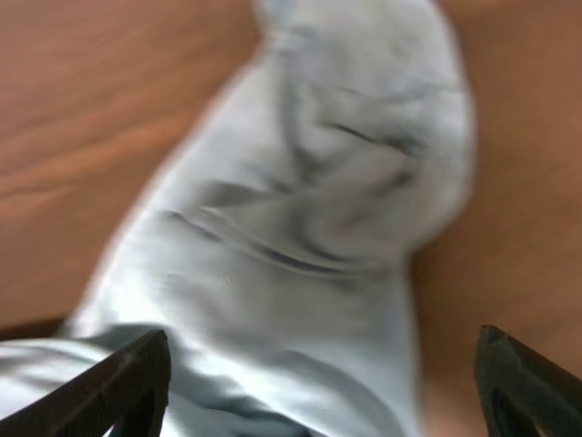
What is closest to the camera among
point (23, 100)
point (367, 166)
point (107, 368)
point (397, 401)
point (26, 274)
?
point (107, 368)

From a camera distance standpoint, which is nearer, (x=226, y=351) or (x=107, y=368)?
(x=107, y=368)

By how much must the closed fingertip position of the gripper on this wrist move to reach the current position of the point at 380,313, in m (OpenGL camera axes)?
(0.035, -0.010, -0.086)

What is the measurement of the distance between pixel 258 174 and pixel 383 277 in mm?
81

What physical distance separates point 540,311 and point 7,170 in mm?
300

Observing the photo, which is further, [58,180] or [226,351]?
[58,180]

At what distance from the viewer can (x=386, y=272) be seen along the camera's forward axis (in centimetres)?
18.5

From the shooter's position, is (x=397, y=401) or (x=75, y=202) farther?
(x=75, y=202)

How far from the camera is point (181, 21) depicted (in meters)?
0.246

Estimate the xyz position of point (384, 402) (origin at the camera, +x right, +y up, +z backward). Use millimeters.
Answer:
(42, -82, -172)

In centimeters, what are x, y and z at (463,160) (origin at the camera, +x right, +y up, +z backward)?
(8.5, 2.8, -18.8)

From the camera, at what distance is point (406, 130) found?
0.198 m

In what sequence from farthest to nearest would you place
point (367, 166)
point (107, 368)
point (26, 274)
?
point (26, 274)
point (367, 166)
point (107, 368)

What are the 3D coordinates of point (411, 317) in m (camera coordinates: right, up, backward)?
(0.056, -0.046, -0.179)

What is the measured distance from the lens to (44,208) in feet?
0.771

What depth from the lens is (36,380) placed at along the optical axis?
0.671ft

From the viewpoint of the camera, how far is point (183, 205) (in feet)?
0.677

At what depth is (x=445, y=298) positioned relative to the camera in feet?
0.584

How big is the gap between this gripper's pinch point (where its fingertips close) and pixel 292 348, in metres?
0.090

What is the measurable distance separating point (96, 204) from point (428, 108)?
18.9 centimetres

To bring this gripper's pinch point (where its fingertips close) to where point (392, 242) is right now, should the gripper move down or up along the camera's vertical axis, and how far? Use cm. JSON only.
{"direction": "up", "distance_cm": 2.3}

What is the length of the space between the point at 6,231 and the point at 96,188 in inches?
2.31

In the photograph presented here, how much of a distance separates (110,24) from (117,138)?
0.081 m

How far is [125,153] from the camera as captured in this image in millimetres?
232

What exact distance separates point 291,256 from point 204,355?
0.200 feet

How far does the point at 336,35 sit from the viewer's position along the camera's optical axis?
0.699 ft

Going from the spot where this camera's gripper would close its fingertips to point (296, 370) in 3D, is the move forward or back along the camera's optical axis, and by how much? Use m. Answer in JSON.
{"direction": "forward", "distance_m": 0.083}
